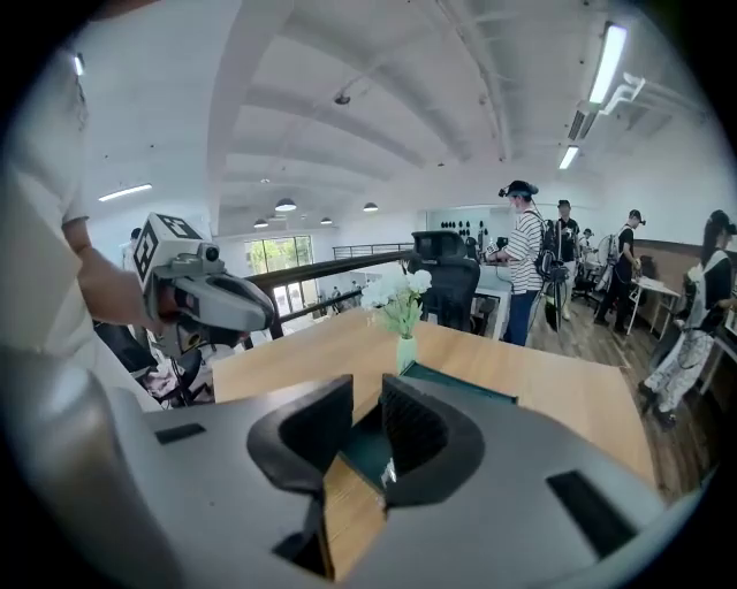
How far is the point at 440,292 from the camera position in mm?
1052

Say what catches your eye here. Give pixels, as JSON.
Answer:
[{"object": "pale glint", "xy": [392, 468]}]

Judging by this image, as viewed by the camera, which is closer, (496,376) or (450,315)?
(496,376)

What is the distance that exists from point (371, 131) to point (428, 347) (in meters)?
4.56

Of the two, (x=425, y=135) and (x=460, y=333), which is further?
(x=425, y=135)

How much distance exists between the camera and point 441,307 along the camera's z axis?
41.96 inches

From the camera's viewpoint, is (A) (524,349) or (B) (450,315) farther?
(B) (450,315)

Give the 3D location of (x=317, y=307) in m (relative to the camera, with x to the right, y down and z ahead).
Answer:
(-0.299, 0.098, 0.982)

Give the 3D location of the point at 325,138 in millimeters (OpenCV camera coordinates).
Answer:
(-983, -3471, 3127)

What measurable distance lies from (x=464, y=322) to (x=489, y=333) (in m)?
0.53

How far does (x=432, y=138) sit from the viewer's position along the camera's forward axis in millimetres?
3277

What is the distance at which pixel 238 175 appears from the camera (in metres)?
3.45

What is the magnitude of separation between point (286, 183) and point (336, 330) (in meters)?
5.78

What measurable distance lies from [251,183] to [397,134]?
4149mm

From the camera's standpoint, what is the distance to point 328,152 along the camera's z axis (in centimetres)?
374.2

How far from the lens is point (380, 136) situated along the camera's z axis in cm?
333.5

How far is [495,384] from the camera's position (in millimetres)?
361

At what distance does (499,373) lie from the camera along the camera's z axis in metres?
0.40
